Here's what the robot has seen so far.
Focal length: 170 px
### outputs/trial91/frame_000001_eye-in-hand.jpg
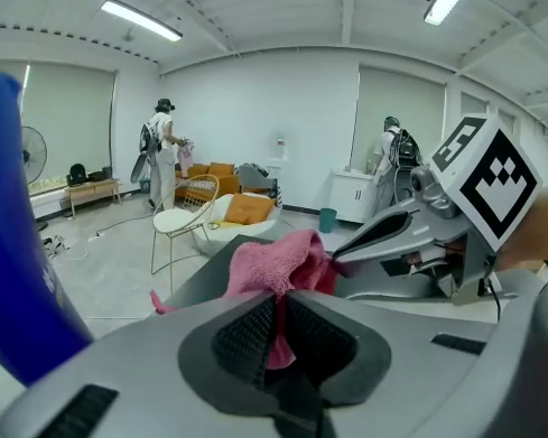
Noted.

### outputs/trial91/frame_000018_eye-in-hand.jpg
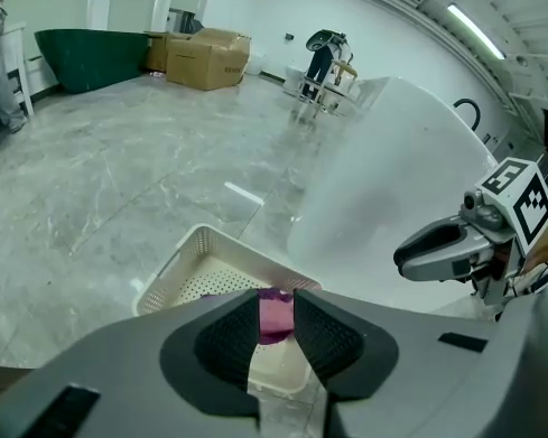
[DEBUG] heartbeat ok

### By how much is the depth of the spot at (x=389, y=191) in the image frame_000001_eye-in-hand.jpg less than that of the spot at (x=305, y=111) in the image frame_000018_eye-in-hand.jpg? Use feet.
1.1 ft

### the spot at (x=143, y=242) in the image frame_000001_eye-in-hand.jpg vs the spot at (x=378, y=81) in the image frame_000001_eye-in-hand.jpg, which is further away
the spot at (x=378, y=81) in the image frame_000001_eye-in-hand.jpg

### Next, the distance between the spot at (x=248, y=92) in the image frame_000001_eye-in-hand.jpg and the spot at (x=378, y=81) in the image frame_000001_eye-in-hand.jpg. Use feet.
7.5 ft

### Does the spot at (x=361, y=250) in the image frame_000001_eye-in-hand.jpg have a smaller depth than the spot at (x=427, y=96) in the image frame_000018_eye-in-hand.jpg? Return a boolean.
true

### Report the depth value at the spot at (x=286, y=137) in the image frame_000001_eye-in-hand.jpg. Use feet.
8.6 ft

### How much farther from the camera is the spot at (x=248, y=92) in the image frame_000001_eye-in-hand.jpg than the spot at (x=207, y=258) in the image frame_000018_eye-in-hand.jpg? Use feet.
6.7 ft

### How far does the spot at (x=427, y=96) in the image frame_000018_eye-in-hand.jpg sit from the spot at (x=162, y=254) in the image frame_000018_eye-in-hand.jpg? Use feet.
2.5 ft

